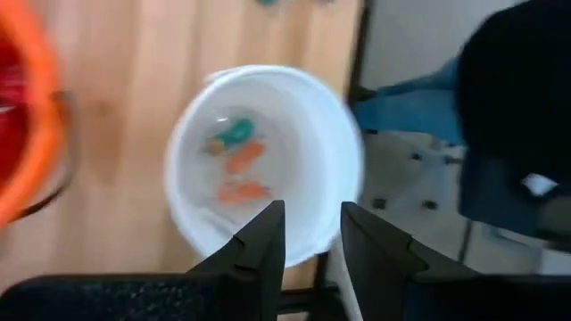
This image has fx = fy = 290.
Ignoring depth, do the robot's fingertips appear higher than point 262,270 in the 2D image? Yes.
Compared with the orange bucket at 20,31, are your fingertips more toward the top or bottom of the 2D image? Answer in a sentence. The fingertips are nearer the bottom of the 2D image than the orange bucket at 20,31.
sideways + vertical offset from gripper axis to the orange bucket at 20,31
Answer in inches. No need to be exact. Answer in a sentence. To center the orange bucket at 20,31 on the tool axis, the gripper moves 5 inches to the left and 3 inches up.
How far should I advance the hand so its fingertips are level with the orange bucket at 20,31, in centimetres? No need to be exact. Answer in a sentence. Counting only the direction the gripper points, the orange bucket at 20,31 is ahead of the jaw tips by 4 centimetres.
